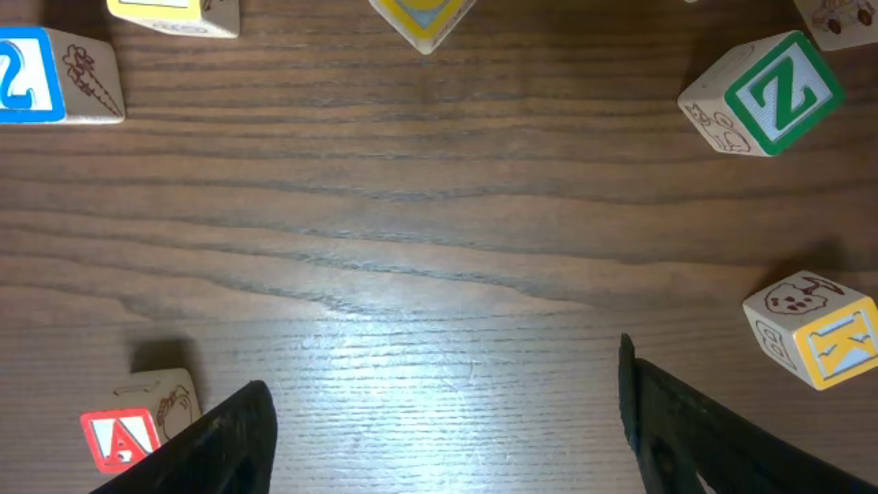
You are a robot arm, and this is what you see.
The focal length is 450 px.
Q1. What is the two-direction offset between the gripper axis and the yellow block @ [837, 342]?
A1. right 15.3 cm; down 3.2 cm

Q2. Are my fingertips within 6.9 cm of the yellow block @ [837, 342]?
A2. no

